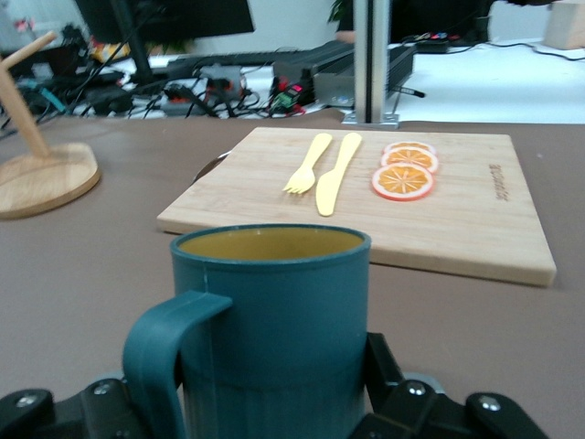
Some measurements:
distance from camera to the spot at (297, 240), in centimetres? Somewhere near 17 centimetres.
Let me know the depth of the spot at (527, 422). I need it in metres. The depth is 0.09 metres.
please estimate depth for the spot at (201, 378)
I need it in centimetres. Approximately 12 centimetres.
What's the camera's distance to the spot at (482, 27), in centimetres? It's roughly 95 centimetres from the lens.
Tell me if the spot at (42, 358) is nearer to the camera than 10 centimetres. no
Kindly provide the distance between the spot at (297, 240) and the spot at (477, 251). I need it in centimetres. My estimate is 16 centimetres.
